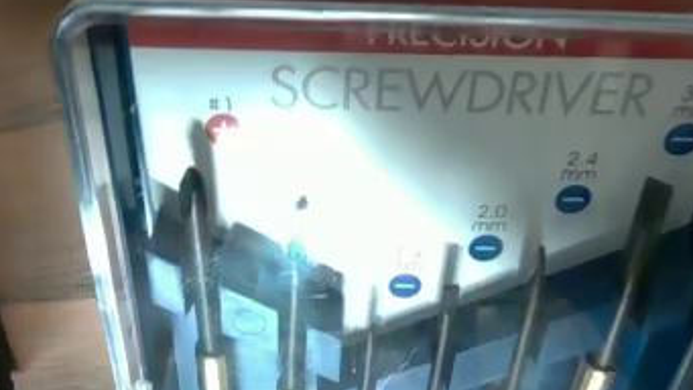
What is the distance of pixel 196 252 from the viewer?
0.270 ft

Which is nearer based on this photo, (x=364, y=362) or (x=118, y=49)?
(x=118, y=49)

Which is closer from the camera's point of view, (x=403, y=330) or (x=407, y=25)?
(x=407, y=25)

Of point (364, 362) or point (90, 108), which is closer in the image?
point (90, 108)

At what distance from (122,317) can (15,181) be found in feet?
0.074

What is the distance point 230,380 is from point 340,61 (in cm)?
5.1

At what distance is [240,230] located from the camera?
0.081 metres

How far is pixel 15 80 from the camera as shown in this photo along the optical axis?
73mm

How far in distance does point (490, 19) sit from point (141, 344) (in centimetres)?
6.3

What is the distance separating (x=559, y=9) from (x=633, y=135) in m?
0.018

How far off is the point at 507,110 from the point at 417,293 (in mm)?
28

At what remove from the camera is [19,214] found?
0.084m

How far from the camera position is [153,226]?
80 mm

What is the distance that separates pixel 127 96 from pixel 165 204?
14mm

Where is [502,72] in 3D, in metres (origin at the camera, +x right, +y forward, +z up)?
(0.016, 0.069, 0.013)

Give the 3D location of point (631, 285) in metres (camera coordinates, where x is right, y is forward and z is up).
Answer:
(0.036, 0.087, -0.011)

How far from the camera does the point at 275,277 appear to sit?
8.5cm

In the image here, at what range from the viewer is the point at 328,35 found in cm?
6.6

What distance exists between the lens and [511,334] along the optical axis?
0.300 feet

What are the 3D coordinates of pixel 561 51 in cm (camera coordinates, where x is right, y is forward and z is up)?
(2.2, 6.8, 1.5)

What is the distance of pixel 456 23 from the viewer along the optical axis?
0.066 m
